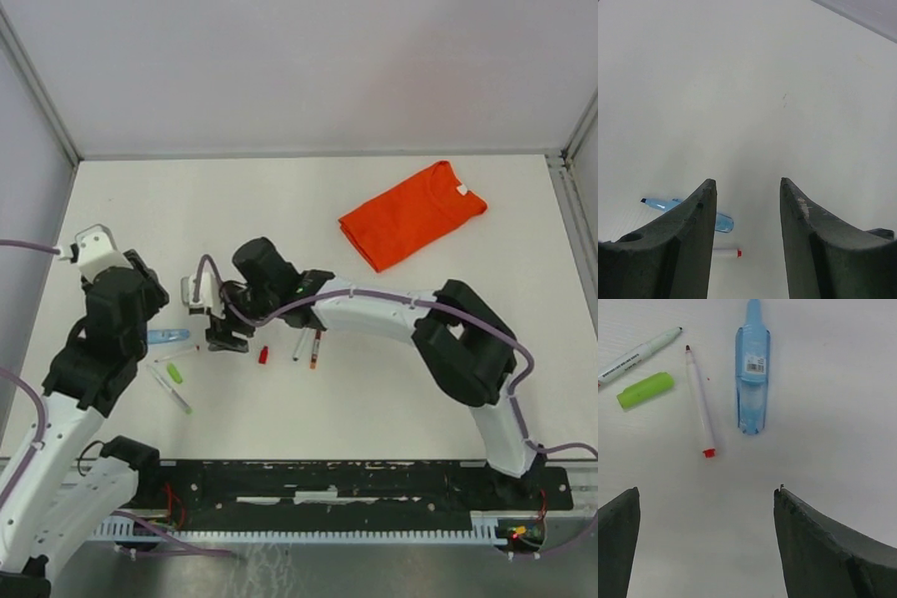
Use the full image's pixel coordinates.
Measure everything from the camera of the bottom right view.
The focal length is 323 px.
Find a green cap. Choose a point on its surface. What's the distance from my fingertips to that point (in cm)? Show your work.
Where the fingertips would meet: at (705, 494), depth ≈ 15.0 cm
Green cap: at (645, 390), depth ≈ 23.0 cm
Forward = object depth − fingertip depth = 23.0 − 15.0 = 8.0 cm
Right of the fingertips ≈ -4.4 cm
Down from the fingertips ≈ -6.5 cm
Distance = √(forward² + right² + down²) = √(8.0² + (-4.4)² + (-6.5)²) = 11.2 cm
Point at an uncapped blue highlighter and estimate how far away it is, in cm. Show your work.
Position in the image: (753, 376)
Edge pixels: (735, 362), (768, 362)
Span in pixels = 768 − 735 = 33 px
Actual span ≈ 2.5 cm
Depth = focal length × actual span / span in pixels = 323 × 2.5 / 33 = 24.5 cm
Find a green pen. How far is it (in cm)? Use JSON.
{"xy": [603, 376], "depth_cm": 22.9}
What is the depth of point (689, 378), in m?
0.24
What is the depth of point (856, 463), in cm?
25.2
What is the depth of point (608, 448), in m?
0.23
